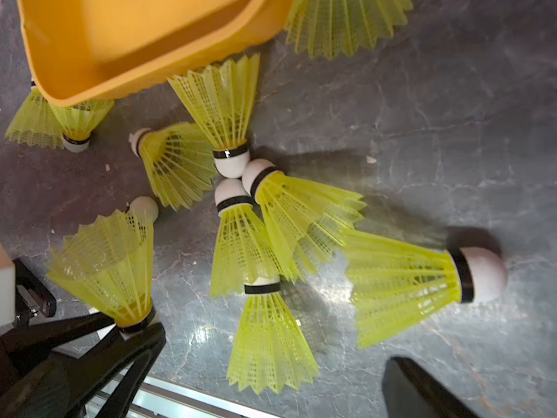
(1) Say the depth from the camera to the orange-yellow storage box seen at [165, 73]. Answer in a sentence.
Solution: It's 215mm away.
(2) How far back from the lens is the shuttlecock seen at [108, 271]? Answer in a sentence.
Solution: The shuttlecock seen at [108, 271] sits about 180mm away.
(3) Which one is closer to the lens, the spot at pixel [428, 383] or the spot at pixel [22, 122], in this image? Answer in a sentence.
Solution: I'd say the spot at pixel [428, 383].
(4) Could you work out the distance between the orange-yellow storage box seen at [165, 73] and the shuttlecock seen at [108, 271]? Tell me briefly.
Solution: Around 126mm, point to point.
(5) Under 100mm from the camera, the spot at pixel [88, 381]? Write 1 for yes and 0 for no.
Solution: 0
